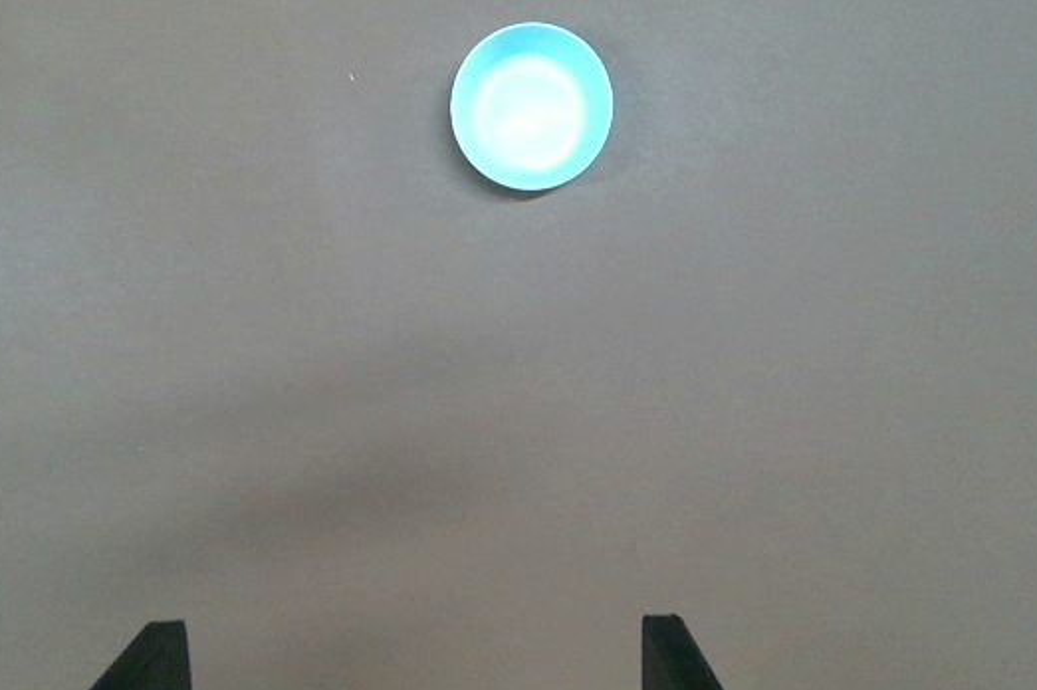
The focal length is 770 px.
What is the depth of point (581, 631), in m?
0.670
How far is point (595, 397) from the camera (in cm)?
63.8
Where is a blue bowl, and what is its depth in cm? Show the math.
Location: (530, 108)
Edges: (531, 22), (531, 189)
Size in pixels = 189 - 22 = 167 px
Actual size ≈ 12.2 cm
Depth = focal length * actual size / size in pixels = 770 * 12.2 / 167 = 56.3 cm
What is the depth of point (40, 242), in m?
0.626
